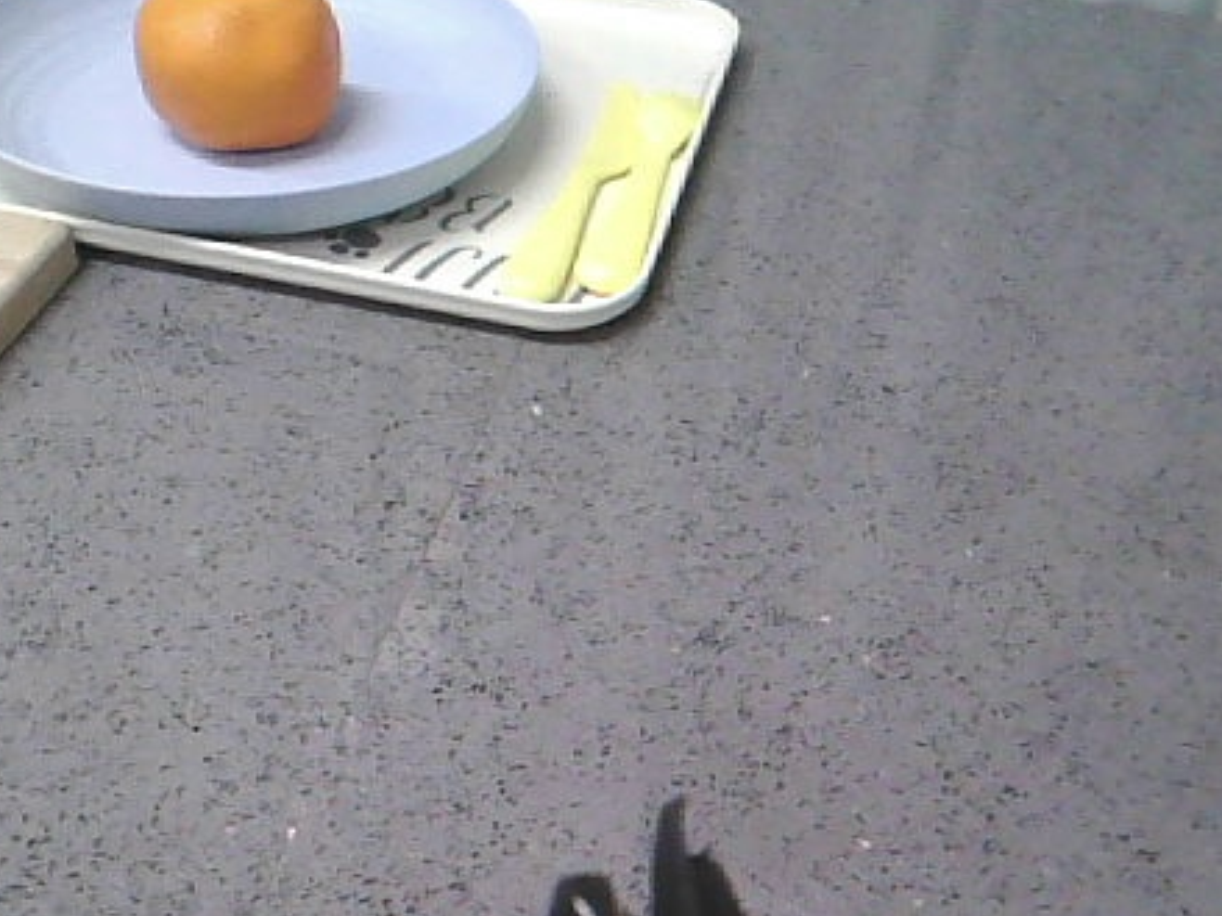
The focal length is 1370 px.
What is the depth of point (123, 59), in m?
0.586
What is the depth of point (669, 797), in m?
0.332
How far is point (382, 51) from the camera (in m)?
0.597
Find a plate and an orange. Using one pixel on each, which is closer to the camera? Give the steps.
Plate: pixel (29, 68), depth ≈ 56.1 cm
Orange: pixel (240, 40), depth ≈ 49.1 cm
Depths: 49.1 < 56.1
Answer: orange
